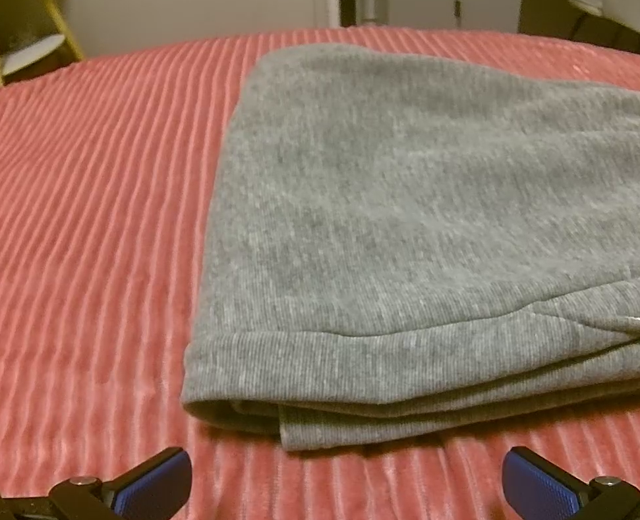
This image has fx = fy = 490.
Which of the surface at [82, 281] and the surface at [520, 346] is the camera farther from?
My answer is the surface at [82, 281].
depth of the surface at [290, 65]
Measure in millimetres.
I'd estimate 321 mm.
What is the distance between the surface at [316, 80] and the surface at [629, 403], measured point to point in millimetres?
Around 261 mm.
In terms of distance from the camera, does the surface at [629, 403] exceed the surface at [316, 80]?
no
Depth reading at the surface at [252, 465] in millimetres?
197 mm or so.
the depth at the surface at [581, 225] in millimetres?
The depth is 228 mm.
